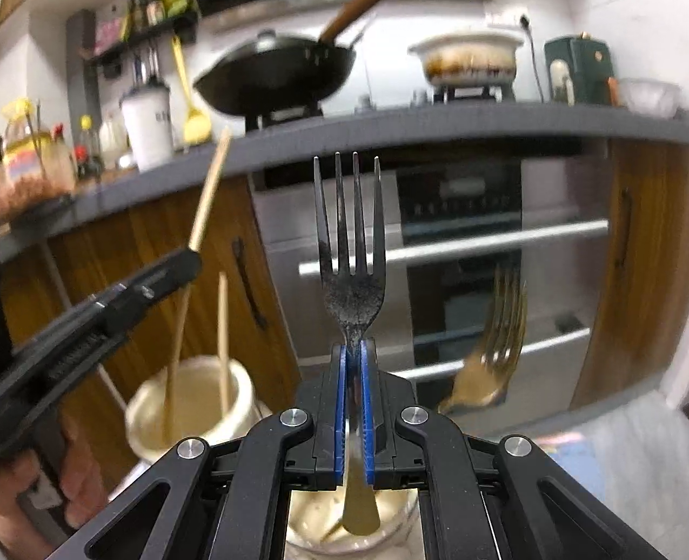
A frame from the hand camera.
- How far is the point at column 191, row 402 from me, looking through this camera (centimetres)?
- 19.1 centimetres
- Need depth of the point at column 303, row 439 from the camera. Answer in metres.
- 0.076 metres
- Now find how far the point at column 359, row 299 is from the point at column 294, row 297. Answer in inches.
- 15.0 inches
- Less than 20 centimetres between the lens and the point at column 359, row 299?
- yes
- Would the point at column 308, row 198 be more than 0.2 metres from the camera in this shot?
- yes
